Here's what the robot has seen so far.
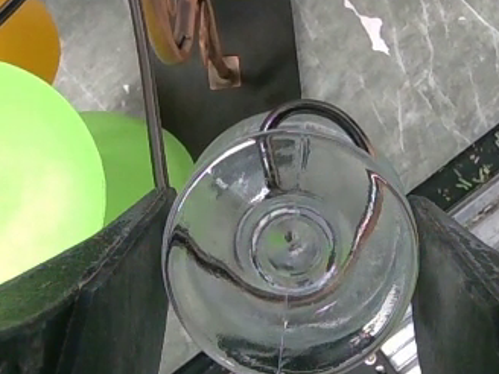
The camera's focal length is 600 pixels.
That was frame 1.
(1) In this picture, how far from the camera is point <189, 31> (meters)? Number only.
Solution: 0.302
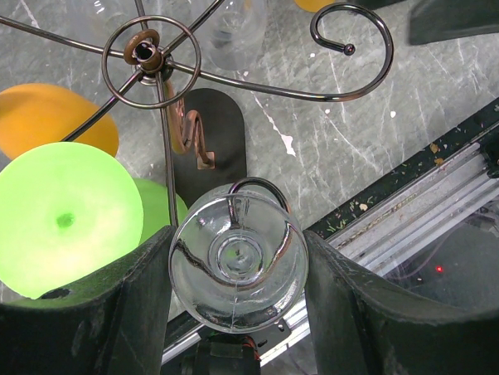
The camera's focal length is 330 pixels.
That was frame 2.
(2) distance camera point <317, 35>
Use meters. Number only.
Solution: 0.167
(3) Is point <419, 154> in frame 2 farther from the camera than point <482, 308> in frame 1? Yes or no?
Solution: Yes.
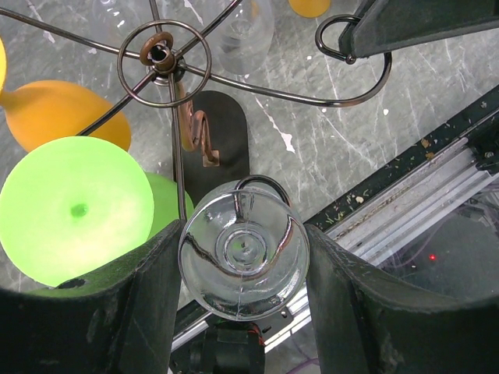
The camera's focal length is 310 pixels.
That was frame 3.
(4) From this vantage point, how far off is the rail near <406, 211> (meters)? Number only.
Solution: 0.505
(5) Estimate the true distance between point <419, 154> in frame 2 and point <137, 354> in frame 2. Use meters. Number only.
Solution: 0.551
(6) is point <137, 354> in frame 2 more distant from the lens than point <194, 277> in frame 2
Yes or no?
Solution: No.
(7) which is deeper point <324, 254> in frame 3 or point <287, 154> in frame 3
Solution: point <287, 154> in frame 3
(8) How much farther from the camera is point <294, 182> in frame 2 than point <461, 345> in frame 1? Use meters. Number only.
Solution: 0.402
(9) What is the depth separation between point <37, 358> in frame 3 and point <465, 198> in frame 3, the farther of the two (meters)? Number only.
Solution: 0.464
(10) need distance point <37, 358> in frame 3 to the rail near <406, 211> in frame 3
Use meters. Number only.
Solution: 0.545
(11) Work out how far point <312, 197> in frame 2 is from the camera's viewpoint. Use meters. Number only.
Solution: 0.503
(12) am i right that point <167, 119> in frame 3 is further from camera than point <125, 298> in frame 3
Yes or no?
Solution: Yes.
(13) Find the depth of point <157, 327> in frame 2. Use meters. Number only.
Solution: 0.119
